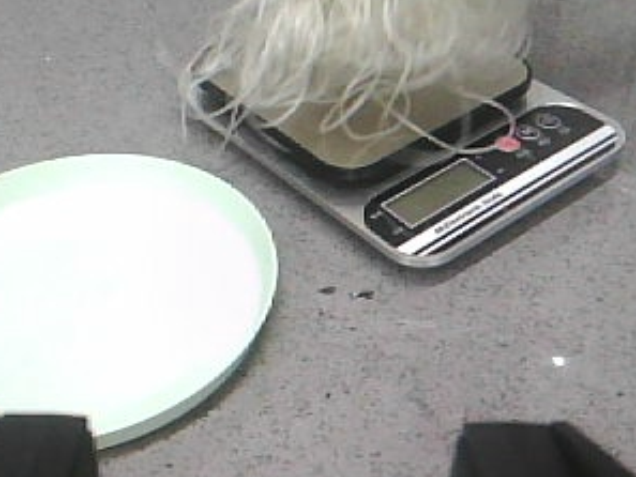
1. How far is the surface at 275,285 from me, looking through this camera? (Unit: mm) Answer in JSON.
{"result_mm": 445}
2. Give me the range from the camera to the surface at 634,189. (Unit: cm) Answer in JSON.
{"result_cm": 52.0}
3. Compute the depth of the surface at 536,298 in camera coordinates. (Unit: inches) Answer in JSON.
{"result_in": 18.3}
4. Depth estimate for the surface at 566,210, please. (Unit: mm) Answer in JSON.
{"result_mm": 510}
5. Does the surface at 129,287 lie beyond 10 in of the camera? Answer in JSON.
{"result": true}
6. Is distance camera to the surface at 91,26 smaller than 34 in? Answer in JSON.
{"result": true}
